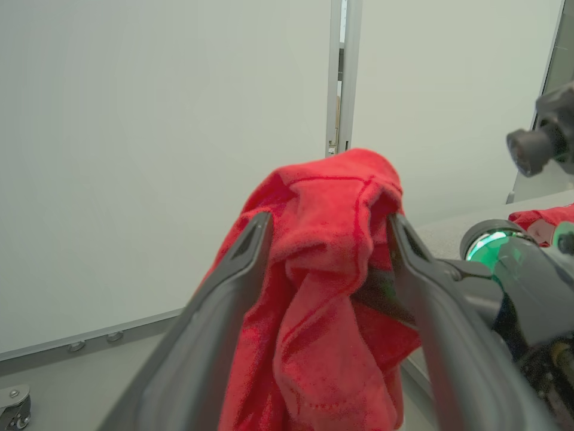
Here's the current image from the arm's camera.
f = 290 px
* **the spot at pixel (420, 205) or the spot at pixel (310, 214) in front:** The spot at pixel (310, 214)
* **point-to-point distance the spot at pixel (357, 103)–the spot at pixel (310, 214):** 776 mm
* **the spot at pixel (427, 211) camera depth:** 1055 mm
* **the spot at pixel (121, 261) to the spot at pixel (371, 79) dist:** 776 mm
* **viewer distance to the spot at pixel (371, 79):** 774 mm
* **distance camera to the spot at pixel (38, 61):** 522 mm
